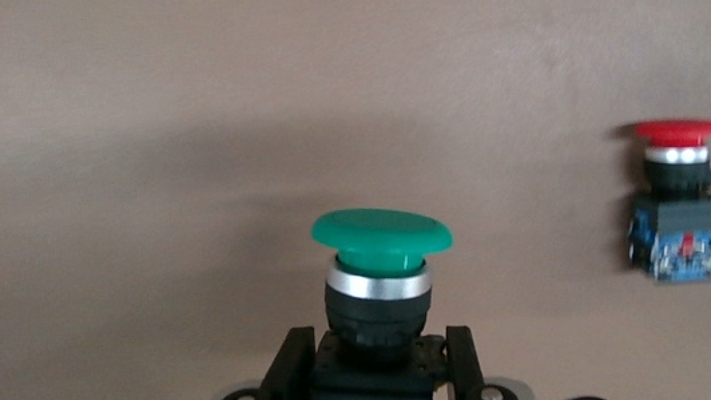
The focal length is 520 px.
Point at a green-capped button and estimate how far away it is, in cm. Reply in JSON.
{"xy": [378, 242], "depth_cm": 13.6}
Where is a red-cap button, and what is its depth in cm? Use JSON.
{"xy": [679, 133], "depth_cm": 23.9}
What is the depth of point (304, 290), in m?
0.271
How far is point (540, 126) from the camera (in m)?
0.266
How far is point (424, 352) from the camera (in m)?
0.152
